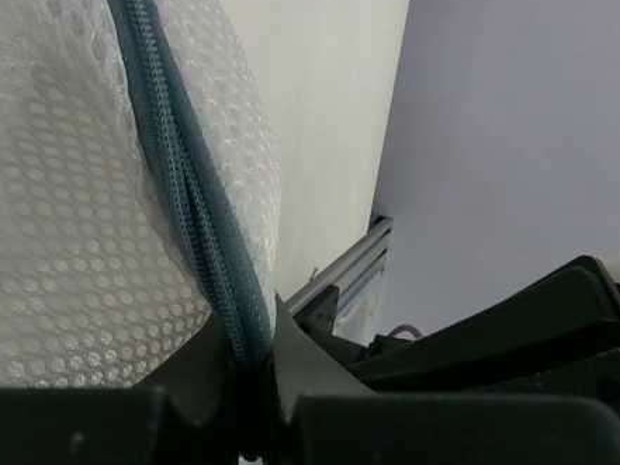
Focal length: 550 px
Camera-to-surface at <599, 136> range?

618 mm

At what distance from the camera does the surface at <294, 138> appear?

396 mm

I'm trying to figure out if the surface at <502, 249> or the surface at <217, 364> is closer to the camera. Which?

The surface at <217, 364>

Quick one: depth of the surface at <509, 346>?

190 mm

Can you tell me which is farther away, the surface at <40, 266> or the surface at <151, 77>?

The surface at <40, 266>

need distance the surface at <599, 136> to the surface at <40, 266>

630 mm

